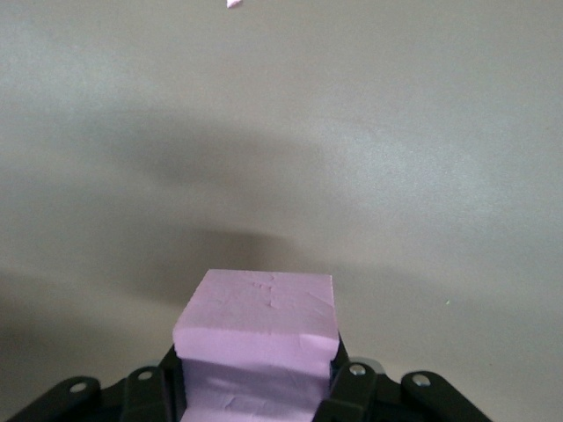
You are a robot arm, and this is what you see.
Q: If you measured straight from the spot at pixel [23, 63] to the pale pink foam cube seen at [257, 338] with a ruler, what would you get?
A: Estimated: 266 mm.
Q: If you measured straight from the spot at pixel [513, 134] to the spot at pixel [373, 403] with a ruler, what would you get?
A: Estimated: 222 mm.
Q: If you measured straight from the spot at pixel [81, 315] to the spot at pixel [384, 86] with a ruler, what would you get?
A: Estimated: 293 mm.
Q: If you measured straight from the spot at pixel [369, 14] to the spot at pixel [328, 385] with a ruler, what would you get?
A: Estimated: 227 mm.
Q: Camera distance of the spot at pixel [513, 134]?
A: 237 mm.
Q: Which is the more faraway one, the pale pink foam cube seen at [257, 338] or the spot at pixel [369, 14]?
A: The spot at pixel [369, 14], by depth.
